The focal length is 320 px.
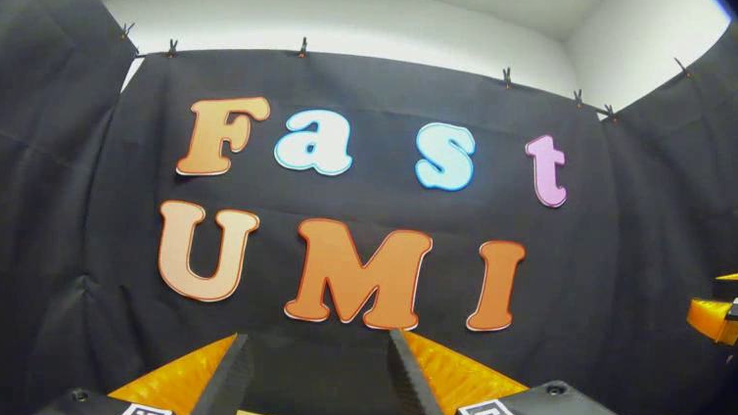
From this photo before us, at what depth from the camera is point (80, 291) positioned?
0.594m

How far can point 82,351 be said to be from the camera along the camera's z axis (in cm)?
54.3

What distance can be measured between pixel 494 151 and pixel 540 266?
368 millimetres

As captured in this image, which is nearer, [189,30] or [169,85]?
[169,85]

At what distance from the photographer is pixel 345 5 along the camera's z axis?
173.0 cm

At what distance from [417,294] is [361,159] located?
0.397 m

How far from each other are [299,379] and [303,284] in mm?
300

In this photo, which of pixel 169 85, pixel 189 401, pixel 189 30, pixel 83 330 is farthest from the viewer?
pixel 189 30

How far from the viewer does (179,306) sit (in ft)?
2.273

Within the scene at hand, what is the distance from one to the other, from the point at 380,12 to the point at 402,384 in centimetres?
225.9

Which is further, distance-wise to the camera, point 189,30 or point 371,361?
point 189,30

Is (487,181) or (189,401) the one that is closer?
(189,401)

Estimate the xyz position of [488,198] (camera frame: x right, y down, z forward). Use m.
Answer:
(0.309, -0.023, 0.762)

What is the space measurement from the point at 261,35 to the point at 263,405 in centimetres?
210.6

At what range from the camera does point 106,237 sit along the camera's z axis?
668 millimetres

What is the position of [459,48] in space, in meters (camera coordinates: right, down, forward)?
(0.627, -1.117, 1.704)

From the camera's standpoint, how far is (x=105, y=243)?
0.664 m

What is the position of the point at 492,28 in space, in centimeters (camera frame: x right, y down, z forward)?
(96.3, -139.8, 177.7)

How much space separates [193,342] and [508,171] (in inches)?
39.05

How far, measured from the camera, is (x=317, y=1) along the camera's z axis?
5.628 ft

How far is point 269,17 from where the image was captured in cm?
164.3

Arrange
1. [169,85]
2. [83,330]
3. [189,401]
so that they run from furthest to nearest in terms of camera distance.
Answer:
[169,85]
[83,330]
[189,401]

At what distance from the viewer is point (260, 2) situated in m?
1.666
